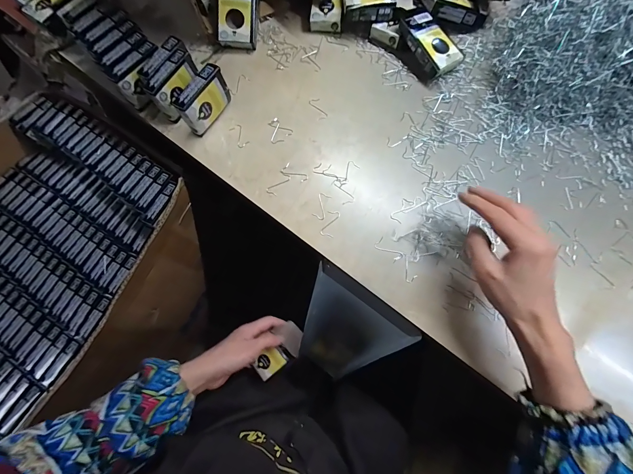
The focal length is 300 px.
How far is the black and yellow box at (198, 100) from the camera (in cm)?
39.2
